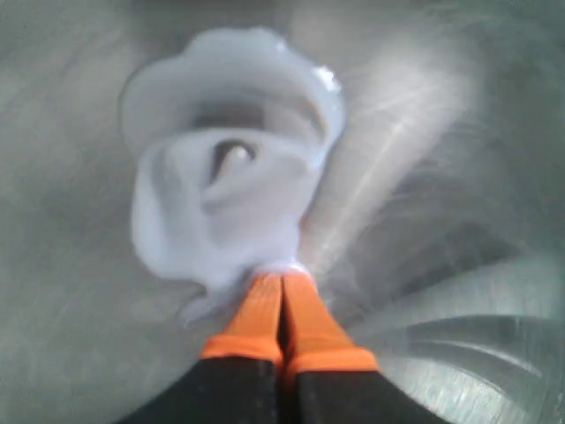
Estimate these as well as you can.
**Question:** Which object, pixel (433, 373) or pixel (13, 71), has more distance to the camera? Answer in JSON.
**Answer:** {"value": "pixel (433, 373)"}

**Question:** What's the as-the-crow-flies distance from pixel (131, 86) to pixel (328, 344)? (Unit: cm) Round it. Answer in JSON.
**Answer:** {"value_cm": 7}

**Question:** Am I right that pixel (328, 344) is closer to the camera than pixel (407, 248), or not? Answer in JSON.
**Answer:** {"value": true}

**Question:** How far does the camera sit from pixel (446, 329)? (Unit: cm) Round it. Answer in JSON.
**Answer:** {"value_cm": 14}

